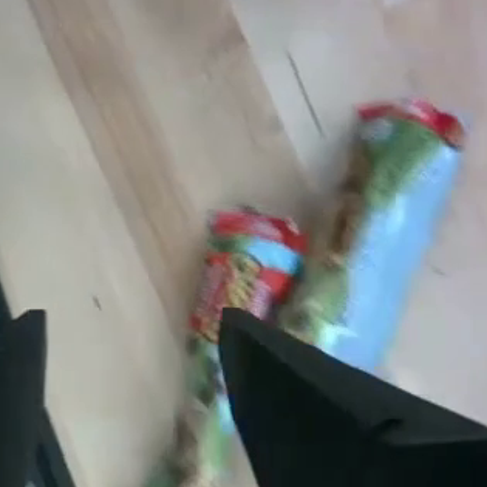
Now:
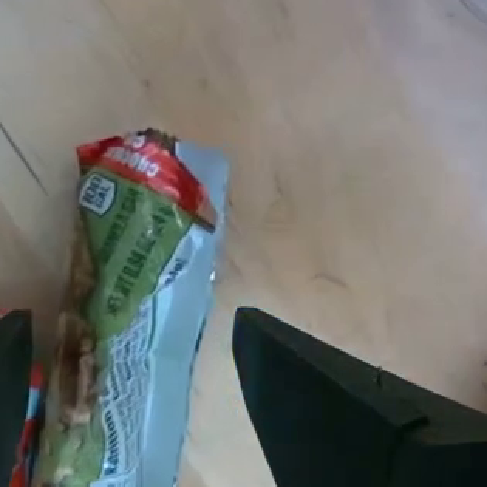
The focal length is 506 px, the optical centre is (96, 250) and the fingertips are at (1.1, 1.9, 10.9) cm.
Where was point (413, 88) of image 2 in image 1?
out of view
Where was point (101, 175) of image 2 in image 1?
[381, 120]
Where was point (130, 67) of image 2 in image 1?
[405, 63]
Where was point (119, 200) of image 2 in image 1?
[394, 129]
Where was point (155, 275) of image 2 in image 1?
[415, 173]
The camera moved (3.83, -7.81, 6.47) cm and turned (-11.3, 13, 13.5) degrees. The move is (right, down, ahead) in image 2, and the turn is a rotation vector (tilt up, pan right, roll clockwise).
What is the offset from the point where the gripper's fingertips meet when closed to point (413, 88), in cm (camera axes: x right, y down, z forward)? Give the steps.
Match in image 1: out of view, so can't triangulate
Depth by eye: about 10.6 cm
Right of the camera = (x - centre x) * depth / focal length = (413 - 96) * 10.6 / 506 = 6.6 cm
Down from the camera = (y - centre y) * depth / focal length = (88 - 250) * 10.6 / 506 = -3.4 cm
From the fingertips = (right, down, depth) - fingertips = (6.6, -3.4, 10.6) - (1.1, 1.9, 10.9) = (5.5, -5.3, -0.3) cm
Between the fingers? no
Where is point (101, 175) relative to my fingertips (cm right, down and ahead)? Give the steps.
Match in image 1: (381, 120)
Lens distortion: small
With the camera's turn undone = (381, 120) rotated by (11.3, -13, -13.5) degrees = (214, -27)
Parallax in y = -27 - 175 = -202 px
Pixels from centre = -27 - 250 = -277 px
Depth = (focal length * move down - pixels from centre * move ahead) / parallax = (506 * (-7.81) - (-277) * 6.47) / (-202) = (-3951.86 - (-1792.19)) / (-202) = -2159.67 / (-202) = 10.7 cm
Right of the camera = (x - centre x) * depth / focal length = (101 - 96) * 10.7 / 506 = 0.1 cm
Down from the camera = (y - centre y) * depth / focal length = (175 - 250) * 10.7 / 506 = -1.6 cm
From the fingertips = (right, down, depth) - fingertips = (0.1, -1.6, 10.7) - (1.1, 1.9, 10.9) = (-1.0, -3.5, -0.2) cm
Between the fingers? no
